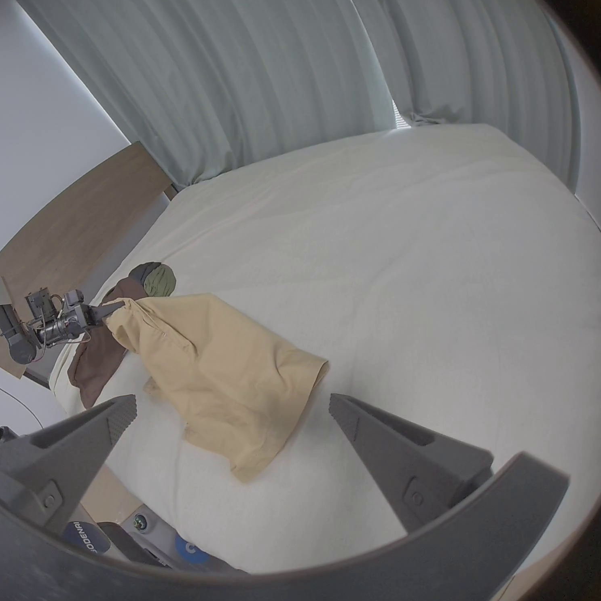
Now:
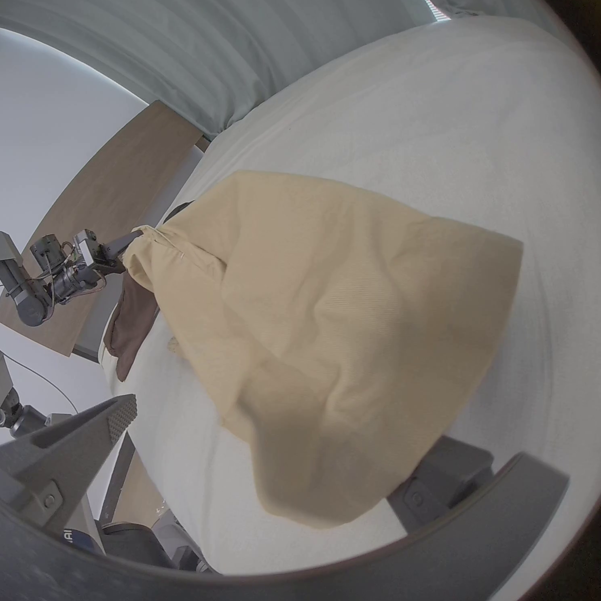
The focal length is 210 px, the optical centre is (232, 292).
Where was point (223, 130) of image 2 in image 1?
[190, 184]
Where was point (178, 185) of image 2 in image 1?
[141, 229]
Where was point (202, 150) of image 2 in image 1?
[169, 198]
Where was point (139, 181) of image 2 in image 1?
[107, 220]
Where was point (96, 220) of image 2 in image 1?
[62, 250]
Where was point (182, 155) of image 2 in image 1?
[150, 200]
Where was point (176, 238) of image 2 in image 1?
[157, 319]
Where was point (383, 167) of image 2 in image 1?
[292, 296]
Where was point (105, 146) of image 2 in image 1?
[82, 178]
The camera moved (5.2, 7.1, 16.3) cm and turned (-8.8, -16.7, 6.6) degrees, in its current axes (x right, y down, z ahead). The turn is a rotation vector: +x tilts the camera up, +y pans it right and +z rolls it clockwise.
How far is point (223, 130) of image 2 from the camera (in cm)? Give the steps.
Same point in image 1: (190, 184)
Lens distortion: too large to triangulate
Depth ≈ 112.2 cm
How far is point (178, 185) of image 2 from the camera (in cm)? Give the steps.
Same point in image 1: (141, 229)
Lens distortion: too large to triangulate
Depth ≈ 110.5 cm
